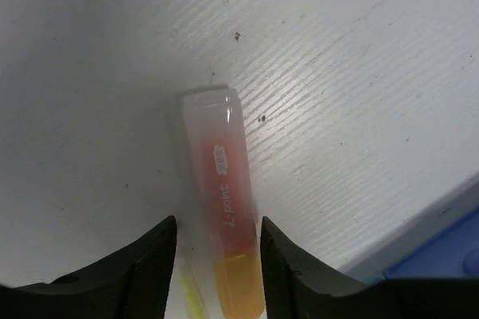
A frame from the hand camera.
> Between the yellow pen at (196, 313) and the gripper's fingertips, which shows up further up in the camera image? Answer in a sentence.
In the camera image, the gripper's fingertips appear further up.
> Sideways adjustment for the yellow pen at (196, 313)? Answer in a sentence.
The TCP must translate sideways to align with the yellow pen at (196, 313), by 1.2 cm left.
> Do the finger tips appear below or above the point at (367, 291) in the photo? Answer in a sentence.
In the photo, the finger tips are above the point at (367, 291).
